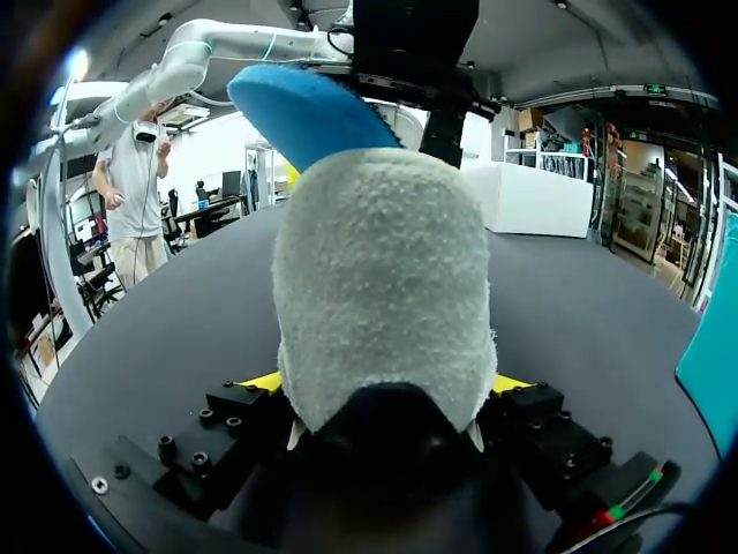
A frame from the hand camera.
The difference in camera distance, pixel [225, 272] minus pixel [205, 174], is -134.2 in.
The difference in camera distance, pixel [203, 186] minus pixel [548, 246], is 119.1 in.
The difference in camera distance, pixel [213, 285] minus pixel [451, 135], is 4.8 in.
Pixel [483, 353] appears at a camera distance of 2.7 in.
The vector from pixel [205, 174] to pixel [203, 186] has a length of 23.8 in.
